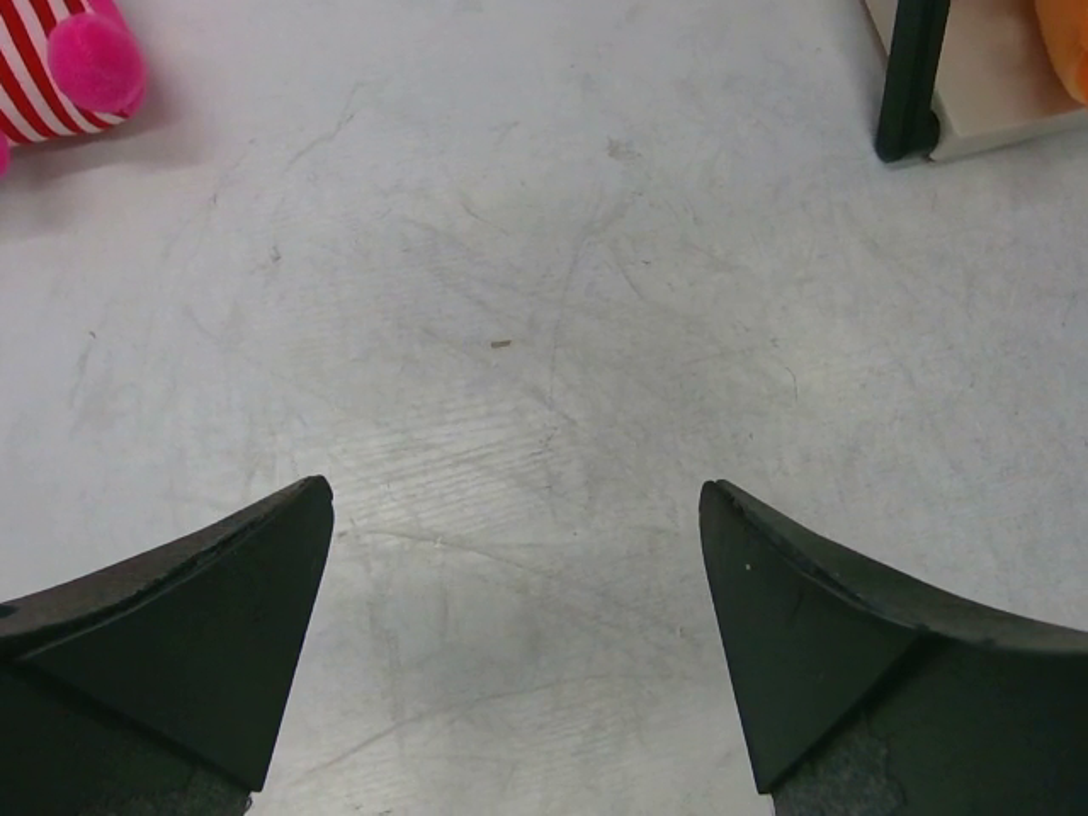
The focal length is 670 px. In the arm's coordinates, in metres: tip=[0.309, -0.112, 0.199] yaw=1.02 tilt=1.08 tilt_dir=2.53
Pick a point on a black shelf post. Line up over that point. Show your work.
Black shelf post: at (908, 131)
Going straight down, the gripper lands at: (492, 522)
Offset right in the picture ≈ 0.222 m
Offset up in the picture ≈ 0.212 m
Picture right, in the arm's axes = (cos(yaw), sin(yaw)) = (cos(1.02), sin(1.02)) = (0.523, 0.852)
Picture up, in the arm's axes = (-sin(yaw), cos(yaw)) = (-0.852, 0.523)
Move = offset right × picture right + offset up × picture up = 0.222 × (0.523, 0.852) + 0.212 × (-0.852, 0.523) = (-0.065, 0.300) m
Target = tip + move = (0.309, -0.112) + (-0.065, 0.300) = (0.244, 0.188) m
Distance to move = √((-0.065)² + 0.300²) = 0.307 m
Lined up before moving (within 0.02 m)? 0.307 ≥ 0.02, so no
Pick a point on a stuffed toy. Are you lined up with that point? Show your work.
Stuffed toy: at (73, 72)
Going straight down, the gripper lands at: (492, 522)
Offset right in the picture ≈ -0.182 m
Offset up in the picture ≈ 0.182 m
Picture right, in the arm's axes = (cos(yaw), sin(yaw)) = (cos(1.02), sin(1.02)) = (0.523, 0.852)
Picture up, in the arm's axes = (-sin(yaw), cos(yaw)) = (-0.852, 0.523)
Move = offset right × picture right + offset up × picture up = -0.182 × (0.523, 0.852) + 0.182 × (-0.852, 0.523) = (-0.250, -0.060) m
Target = tip + move = (0.309, -0.112) + (-0.250, -0.060) = (0.059, -0.172) m
Distance to move = √((-0.250)² + (-0.060)²) = 0.257 m
Lined up (within 0.02 m)? 0.257 ≥ 0.02, so no
